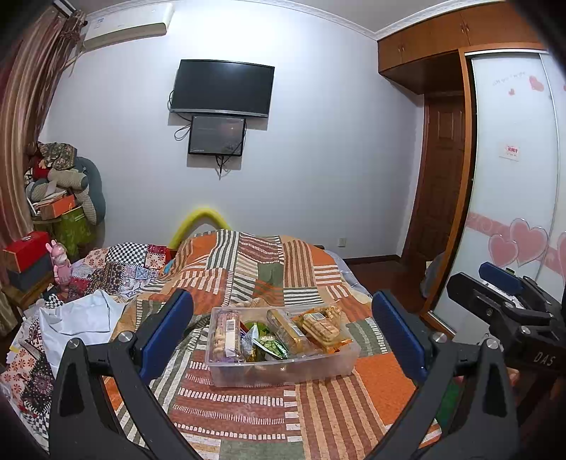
camera to the TV at (222, 88) distance pls
Tell me briefly.
Answer:
I'd estimate 1.28 m.
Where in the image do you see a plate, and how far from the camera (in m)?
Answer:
I don't see any plate in this image.
is there a bed here
Yes or no?
Answer:
yes
